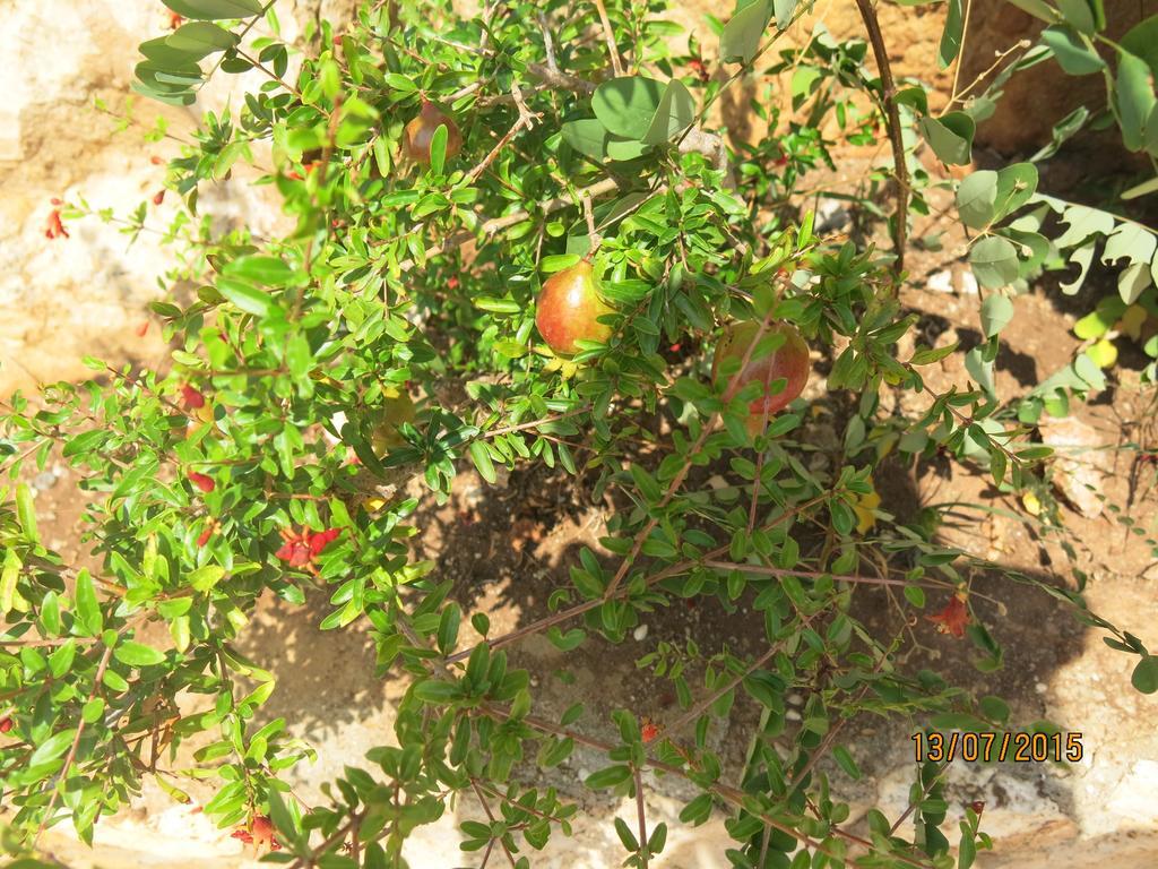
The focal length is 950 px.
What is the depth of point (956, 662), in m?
0.678
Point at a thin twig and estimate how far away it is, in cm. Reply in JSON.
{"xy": [686, 463], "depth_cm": 45.6}
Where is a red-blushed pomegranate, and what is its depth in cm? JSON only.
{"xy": [765, 368], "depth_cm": 51.7}
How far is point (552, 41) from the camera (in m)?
0.634
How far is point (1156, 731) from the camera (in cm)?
63.1
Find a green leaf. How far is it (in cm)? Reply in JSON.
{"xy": [200, 40], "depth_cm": 46.2}
